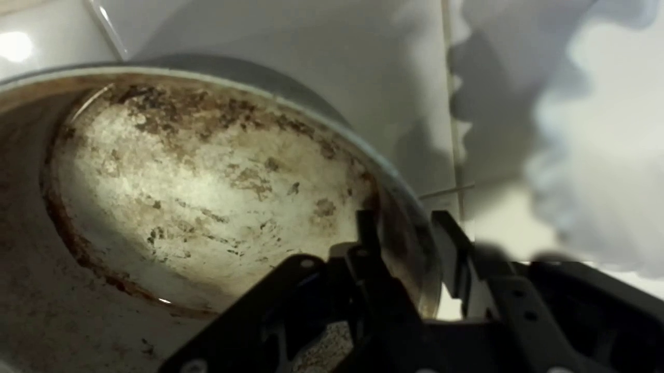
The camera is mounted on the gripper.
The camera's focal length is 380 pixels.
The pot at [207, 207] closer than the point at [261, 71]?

no

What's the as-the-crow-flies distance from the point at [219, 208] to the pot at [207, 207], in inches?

Approximately 0.2 inches.

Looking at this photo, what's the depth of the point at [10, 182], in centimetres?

13.6 centimetres, roughly.

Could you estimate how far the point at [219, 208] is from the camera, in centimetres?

It's roughly 16.9 centimetres from the lens.

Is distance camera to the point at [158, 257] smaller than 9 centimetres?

no

